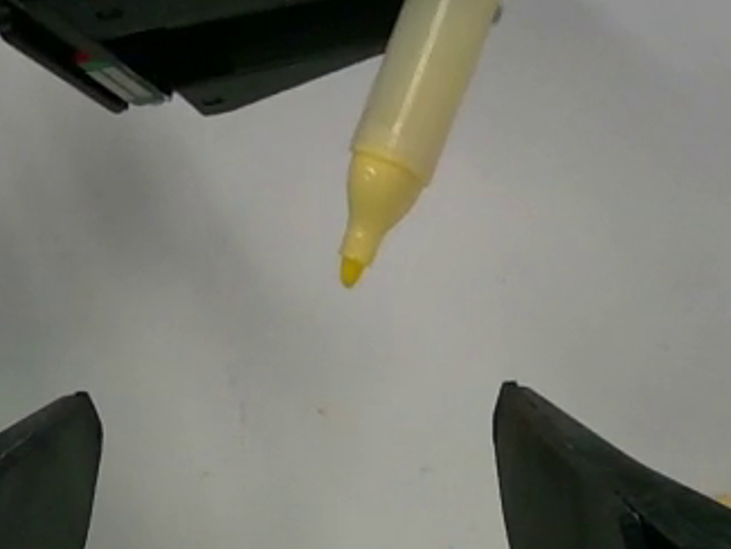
Input: Checking alignment with the marker at (435, 50): does the arm go left or right?
Output: right
Input: what's the forward distance to the marker at (435, 50) from the fingertips along the approach axis
I need it in millimeters. Just the number.
Output: 61
